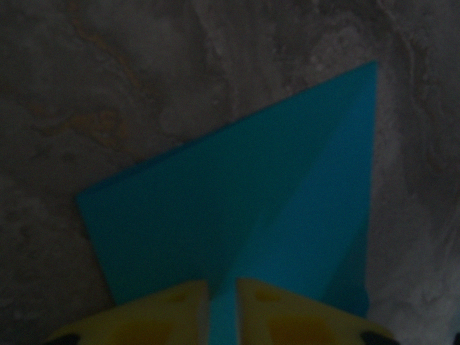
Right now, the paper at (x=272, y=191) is 3 cm from the gripper tips.
